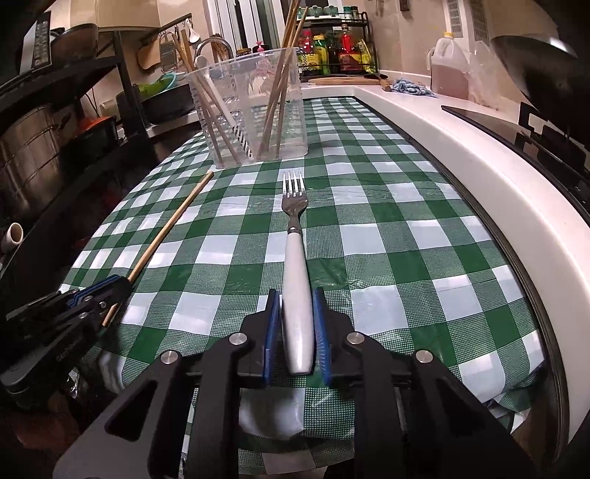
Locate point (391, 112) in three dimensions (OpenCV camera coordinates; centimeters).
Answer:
(17.4, -23.2, 33.5)

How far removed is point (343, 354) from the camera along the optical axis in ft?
0.243

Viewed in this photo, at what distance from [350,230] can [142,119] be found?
94.1 cm

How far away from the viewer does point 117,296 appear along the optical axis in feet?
0.449

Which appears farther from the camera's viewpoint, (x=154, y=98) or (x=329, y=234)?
(x=154, y=98)

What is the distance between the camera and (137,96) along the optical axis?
26.84 inches

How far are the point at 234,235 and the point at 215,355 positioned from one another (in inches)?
5.20

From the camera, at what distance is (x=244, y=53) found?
37.21 inches

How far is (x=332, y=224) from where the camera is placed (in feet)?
0.600

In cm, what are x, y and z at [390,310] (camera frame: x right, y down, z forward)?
(5.6, 4.0, 12.0)

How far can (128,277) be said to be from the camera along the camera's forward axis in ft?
0.559

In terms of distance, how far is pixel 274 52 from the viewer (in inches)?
7.84

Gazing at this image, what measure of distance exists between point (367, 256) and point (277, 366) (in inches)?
3.69

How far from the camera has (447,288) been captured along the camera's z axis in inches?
4.79

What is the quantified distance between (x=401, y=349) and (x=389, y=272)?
2.14 inches

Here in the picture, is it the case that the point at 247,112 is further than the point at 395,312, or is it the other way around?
the point at 247,112

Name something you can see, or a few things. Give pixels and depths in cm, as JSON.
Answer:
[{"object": "fork", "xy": [297, 279], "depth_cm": 13.4}]

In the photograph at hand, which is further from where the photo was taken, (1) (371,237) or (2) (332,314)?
(1) (371,237)
